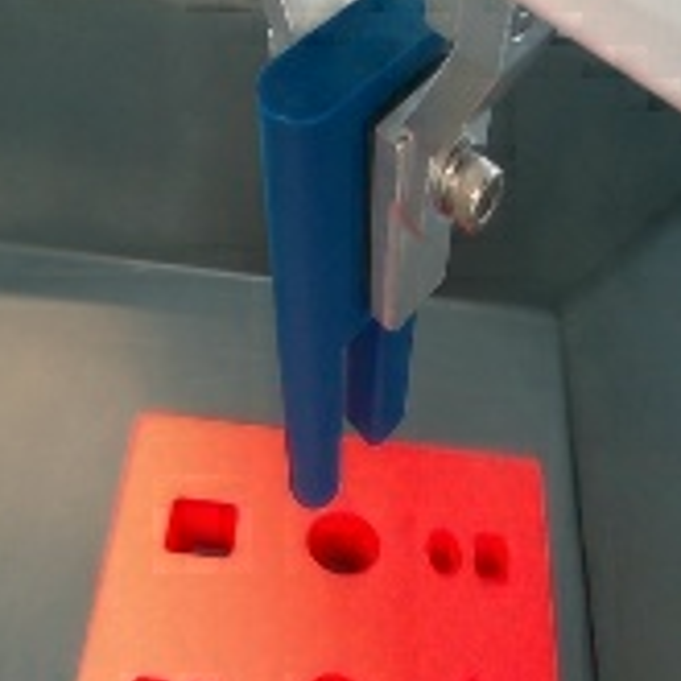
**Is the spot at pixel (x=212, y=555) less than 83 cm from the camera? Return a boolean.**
true

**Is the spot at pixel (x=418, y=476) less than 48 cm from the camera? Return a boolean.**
true

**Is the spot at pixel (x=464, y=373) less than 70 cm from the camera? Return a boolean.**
true

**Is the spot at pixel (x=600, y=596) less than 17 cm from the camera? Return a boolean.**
false

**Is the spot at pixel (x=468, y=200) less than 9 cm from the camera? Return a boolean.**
false

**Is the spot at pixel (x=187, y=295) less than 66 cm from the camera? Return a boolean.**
true

